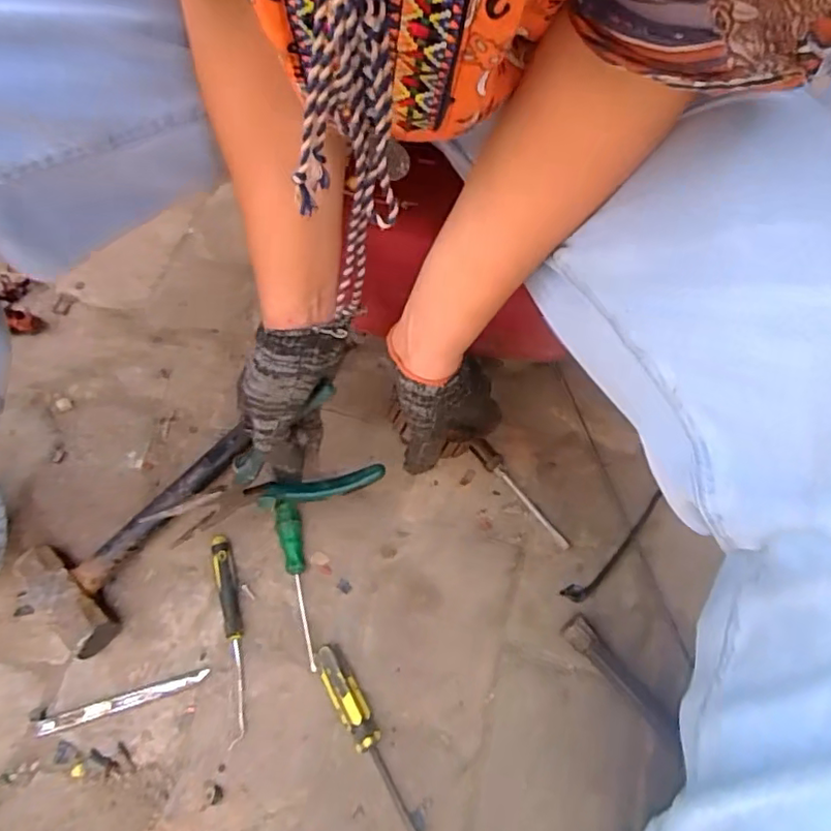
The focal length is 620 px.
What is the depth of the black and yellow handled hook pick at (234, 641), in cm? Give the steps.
Edge pixels: (221, 535), (245, 732)
Actual span ≈ 17.0 cm
Span in pixels = √((245 − 221)² + (732 − 535)²) = 198 px
Depth = focal length × actual span / span in pixels = 620 × 17.0 / 198 = 53.2 cm
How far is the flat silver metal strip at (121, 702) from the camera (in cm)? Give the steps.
Edge pixels: (33, 729), (210, 674)
Actual span ≈ 15.1 cm
Span in pixels = √((210 − 33)² + (729 − 674)²) = 185 px
Depth = focal length × actual span / span in pixels = 620 × 15.1 / 185 = 50.6 cm
